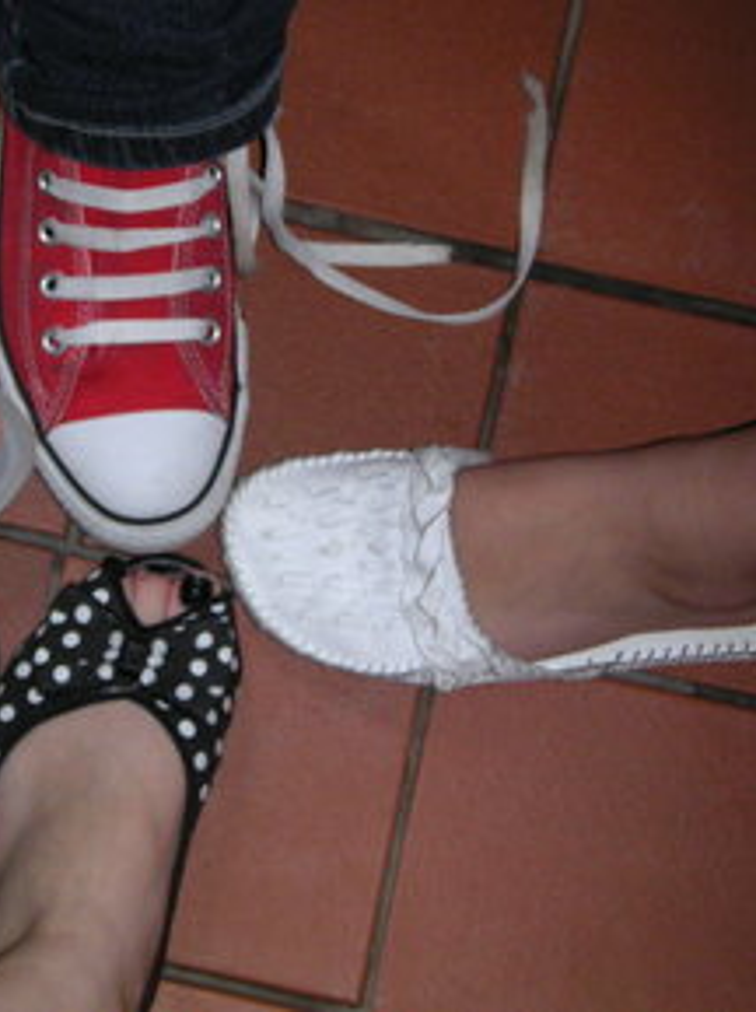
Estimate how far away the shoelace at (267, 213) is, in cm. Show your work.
Edge pixels: (41, 292), (545, 187)
True size ≈ 20.6 cm
Size in the image = √((545 − 41)² + (292 − 187)²) = 515 px
Focal length ≈ 2770 px
Depth = focal length × true size / size in the image = 2770 × 20.6 / 515 = 110.8 cm
